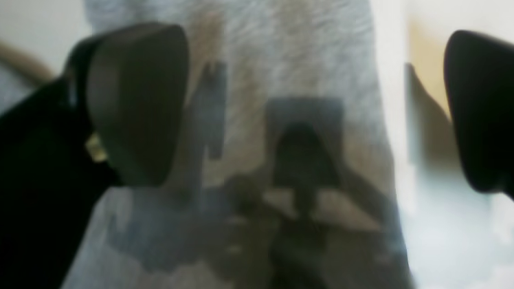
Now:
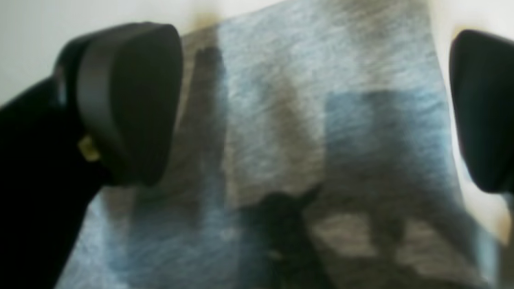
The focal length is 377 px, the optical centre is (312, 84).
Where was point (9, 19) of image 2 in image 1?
out of view
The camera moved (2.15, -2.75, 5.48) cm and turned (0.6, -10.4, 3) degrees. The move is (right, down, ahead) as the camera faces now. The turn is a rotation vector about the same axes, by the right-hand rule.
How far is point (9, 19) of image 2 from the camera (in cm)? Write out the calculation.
Same point in image 1: out of view, so can't triangulate
Estimated depth ≈ 17.8 cm
